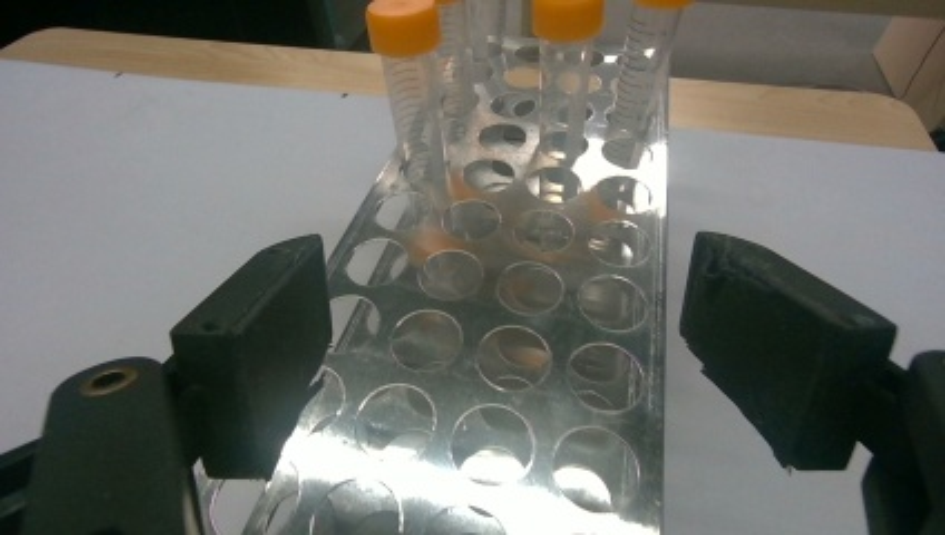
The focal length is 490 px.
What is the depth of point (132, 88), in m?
0.37
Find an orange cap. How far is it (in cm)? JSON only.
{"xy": [411, 41], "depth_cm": 13.8}
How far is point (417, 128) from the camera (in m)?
0.16
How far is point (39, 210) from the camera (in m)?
0.28
